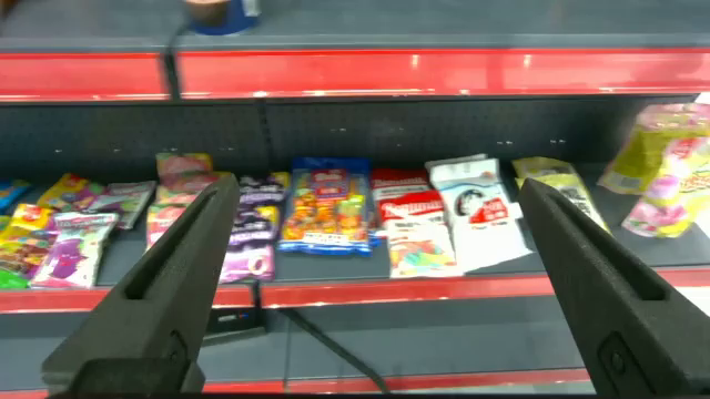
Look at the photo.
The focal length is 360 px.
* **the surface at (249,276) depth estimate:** 62.1 centimeters
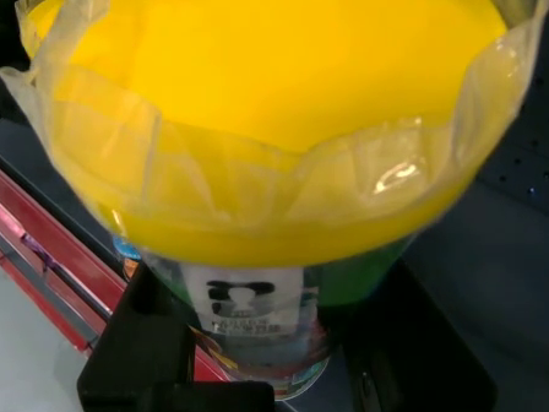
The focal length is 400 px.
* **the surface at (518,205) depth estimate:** 40.6 centimeters
